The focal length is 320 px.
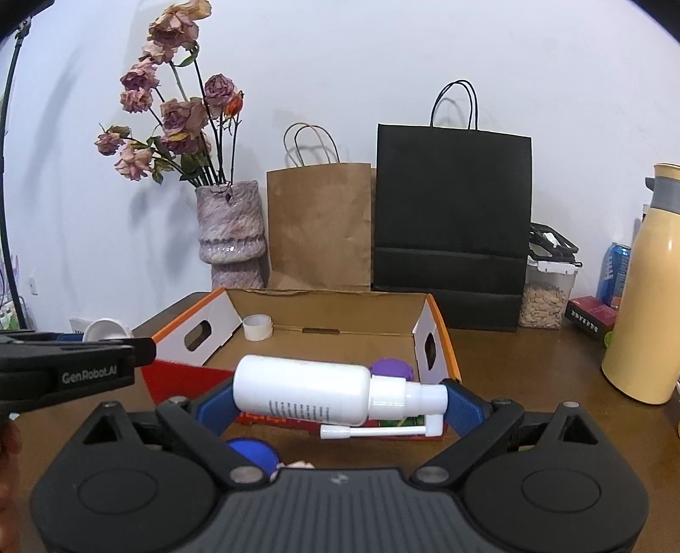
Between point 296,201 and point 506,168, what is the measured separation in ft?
1.20

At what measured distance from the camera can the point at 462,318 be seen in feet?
1.63

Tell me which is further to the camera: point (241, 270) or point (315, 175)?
point (241, 270)

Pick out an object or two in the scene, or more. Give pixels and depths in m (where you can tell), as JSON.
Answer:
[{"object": "blue lid", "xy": [253, 453]}, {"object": "white spray bottle", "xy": [306, 389], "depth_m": 0.119}, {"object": "snack container", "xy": [548, 294], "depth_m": 0.463}, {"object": "yellow thermos", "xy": [642, 315]}]

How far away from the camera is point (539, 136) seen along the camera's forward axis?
17.80 inches

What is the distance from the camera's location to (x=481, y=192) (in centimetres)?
42.7

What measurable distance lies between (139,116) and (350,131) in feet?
1.88

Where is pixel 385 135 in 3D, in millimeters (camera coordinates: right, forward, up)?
(67, 434, 267)

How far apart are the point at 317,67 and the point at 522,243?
50.0cm

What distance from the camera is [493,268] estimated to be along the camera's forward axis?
1.510 ft

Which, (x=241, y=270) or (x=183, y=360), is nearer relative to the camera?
(x=183, y=360)

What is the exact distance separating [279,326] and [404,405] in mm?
401

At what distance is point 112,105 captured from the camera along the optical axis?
58.1 centimetres

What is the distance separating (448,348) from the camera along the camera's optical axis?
0.985 ft

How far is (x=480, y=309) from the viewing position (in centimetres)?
48.6

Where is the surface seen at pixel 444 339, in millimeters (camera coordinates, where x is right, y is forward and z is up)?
(109, 320, -33)

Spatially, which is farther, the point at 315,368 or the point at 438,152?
the point at 438,152

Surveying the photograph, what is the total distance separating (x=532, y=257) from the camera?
0.44m
